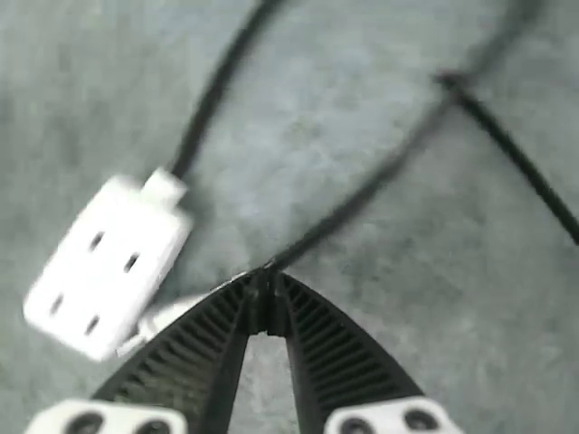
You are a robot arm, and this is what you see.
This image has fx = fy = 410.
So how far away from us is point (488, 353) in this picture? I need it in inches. 6.0 inches.
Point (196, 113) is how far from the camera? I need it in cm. 14.5 centimeters.
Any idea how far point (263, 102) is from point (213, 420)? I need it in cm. 9.9 centimeters.
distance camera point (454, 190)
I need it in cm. 14.6 centimeters.
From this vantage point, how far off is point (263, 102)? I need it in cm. 14.1 centimeters.
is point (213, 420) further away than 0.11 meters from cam No.
